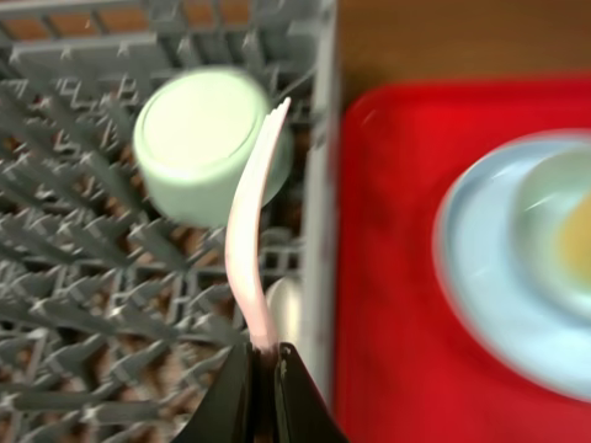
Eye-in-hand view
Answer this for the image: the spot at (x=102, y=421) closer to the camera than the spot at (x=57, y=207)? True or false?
True
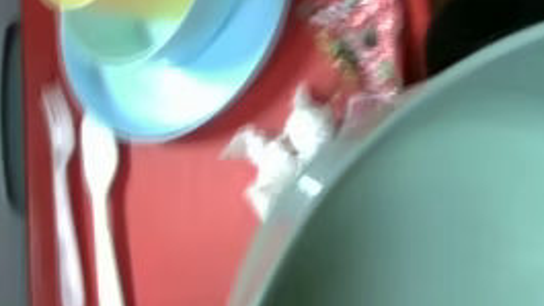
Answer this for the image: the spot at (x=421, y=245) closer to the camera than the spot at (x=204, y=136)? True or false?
True
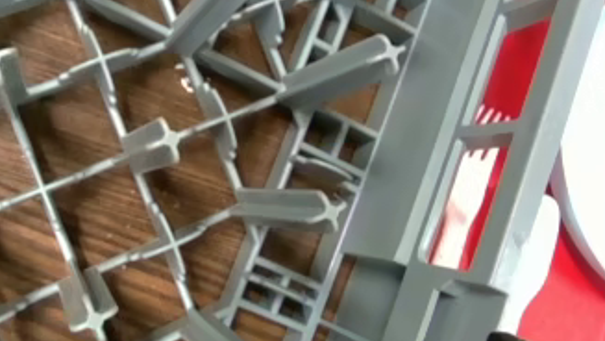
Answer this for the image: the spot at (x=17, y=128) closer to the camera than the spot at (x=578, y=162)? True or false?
True
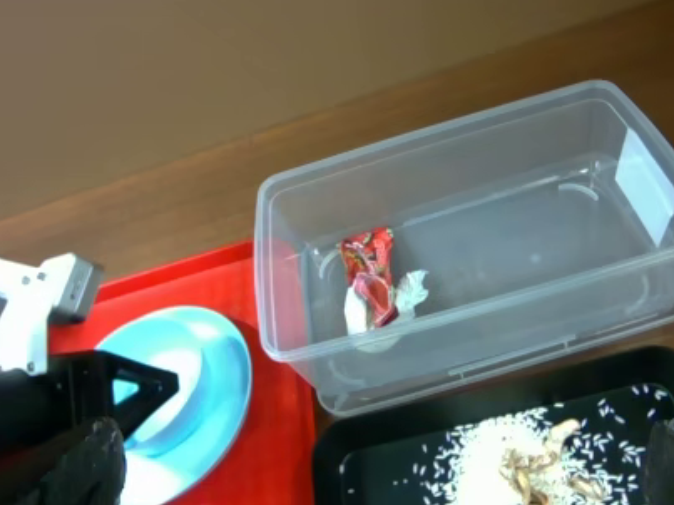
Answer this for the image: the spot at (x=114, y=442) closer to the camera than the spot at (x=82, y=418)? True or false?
True
